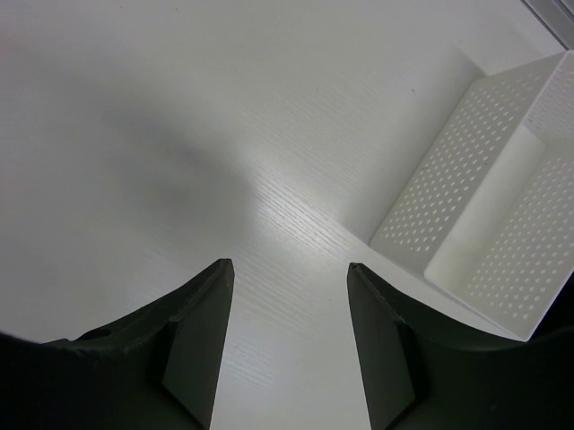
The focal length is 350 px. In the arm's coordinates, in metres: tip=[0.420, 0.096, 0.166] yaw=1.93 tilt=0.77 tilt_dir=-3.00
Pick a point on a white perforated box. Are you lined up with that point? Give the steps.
White perforated box: at (479, 223)
Where the gripper would land, going straight down: (248, 221)
Offset right in the image ≈ 0.247 m
Offset up in the image ≈ -0.010 m
Image right, in the arm's axes = (cos(yaw), sin(yaw)) = (cos(1.93), sin(1.93)) = (-0.352, 0.936)
Image up, in the arm's axes = (-sin(yaw), cos(yaw)) = (-0.936, -0.352)
Move = offset right × image right + offset up × image up = 0.247 × (-0.352, 0.936) + (-0.010) × (-0.936, -0.352) = (-0.078, 0.235) m
Goal = tip + move = (0.420, 0.096) + (-0.078, 0.235) = (0.342, 0.331) m
Distance to move = √((-0.078)² + 0.235²) = 0.248 m
Lined up (within 0.02 m)? 0.248 ≥ 0.02, so no
